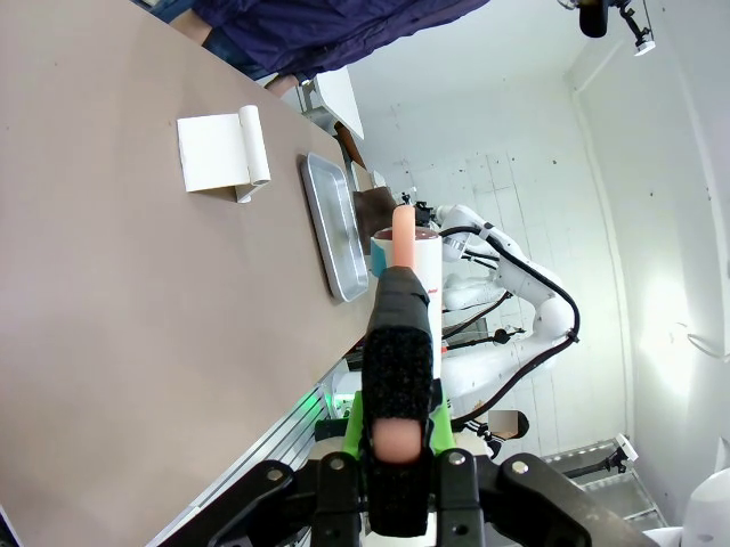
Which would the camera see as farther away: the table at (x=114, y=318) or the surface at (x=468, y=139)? Given the table at (x=114, y=318) and the surface at (x=468, y=139), the farther one from the lens is the surface at (x=468, y=139).
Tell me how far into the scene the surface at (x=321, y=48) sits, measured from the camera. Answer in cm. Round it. The surface at (x=321, y=48) has a depth from the camera of 81 centimetres.
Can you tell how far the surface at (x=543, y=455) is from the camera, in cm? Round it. The distance between the lens and the surface at (x=543, y=455) is 379 centimetres.
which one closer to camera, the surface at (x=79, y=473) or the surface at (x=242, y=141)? Comparing how far the surface at (x=79, y=473) and the surface at (x=242, y=141) are from the camera, the nearer is the surface at (x=79, y=473).
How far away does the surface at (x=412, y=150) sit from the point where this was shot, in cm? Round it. From where the picture was taken, the surface at (x=412, y=150) is about 383 centimetres away.
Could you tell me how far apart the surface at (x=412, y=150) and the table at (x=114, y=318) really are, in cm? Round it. The segment joining the surface at (x=412, y=150) and the table at (x=114, y=318) has a length of 378 centimetres.
